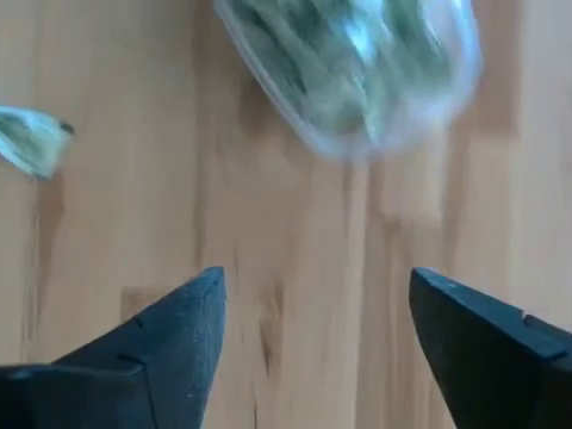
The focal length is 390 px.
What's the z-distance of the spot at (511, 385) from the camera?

2.6 in

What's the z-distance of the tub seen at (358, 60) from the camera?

6.4 in

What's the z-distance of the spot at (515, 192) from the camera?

8.8 in

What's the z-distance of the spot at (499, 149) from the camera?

8.7 in

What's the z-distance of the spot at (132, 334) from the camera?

2.7 in

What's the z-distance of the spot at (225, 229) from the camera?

8.3 in

